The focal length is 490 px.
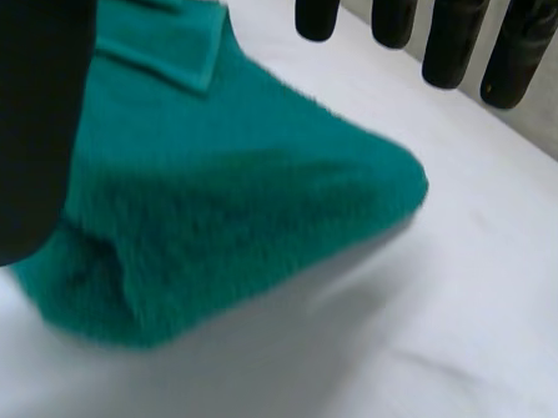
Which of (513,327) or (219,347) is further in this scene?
(513,327)

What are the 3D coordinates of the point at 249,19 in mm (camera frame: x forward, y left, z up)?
(451, 27, 174)

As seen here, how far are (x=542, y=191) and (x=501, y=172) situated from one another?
0.054 meters

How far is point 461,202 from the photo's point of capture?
344 mm

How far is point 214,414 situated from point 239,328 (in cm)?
3.4

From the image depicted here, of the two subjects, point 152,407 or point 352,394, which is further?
point 352,394

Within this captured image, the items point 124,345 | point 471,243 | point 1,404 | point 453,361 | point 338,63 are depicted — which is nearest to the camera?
point 1,404

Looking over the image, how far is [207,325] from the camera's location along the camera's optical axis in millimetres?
168

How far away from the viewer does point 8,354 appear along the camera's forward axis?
0.132 metres

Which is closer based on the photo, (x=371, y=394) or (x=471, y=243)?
(x=371, y=394)

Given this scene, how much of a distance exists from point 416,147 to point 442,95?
23.1cm

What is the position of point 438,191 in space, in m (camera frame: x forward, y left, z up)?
(0.341, -0.112, 0.012)

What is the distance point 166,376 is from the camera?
0.147 m

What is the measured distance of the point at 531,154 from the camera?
0.563 meters

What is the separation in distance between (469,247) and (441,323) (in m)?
0.088

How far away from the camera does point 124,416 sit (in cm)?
13.3

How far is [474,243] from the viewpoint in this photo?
0.996 ft

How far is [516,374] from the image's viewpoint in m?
0.220

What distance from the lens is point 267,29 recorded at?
1.488 ft

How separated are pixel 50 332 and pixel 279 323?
0.076 metres

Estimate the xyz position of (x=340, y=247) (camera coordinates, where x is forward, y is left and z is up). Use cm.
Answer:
(23.4, -2.9, -1.8)

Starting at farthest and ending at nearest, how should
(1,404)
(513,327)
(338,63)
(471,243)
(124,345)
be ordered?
(338,63)
(471,243)
(513,327)
(124,345)
(1,404)

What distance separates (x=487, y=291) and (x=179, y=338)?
0.183 m
